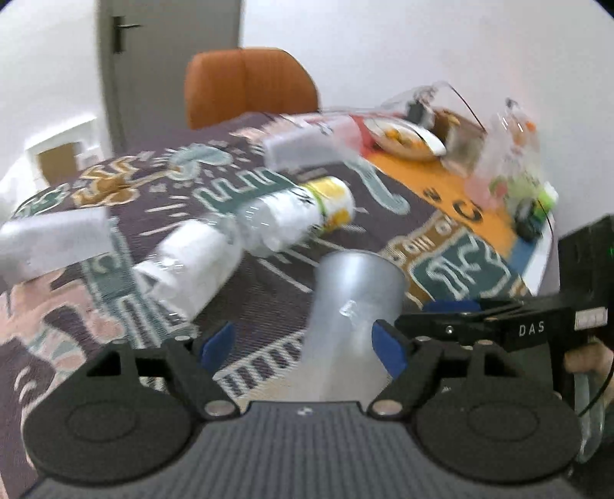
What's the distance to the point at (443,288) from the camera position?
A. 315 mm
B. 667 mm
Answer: A.
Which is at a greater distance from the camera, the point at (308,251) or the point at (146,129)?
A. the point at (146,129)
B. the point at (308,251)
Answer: A.
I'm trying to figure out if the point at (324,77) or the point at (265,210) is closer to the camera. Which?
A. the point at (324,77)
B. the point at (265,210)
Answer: B.
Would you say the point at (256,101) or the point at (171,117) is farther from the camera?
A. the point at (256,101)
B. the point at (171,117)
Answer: B.
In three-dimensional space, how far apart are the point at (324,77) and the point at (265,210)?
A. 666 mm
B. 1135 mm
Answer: B.
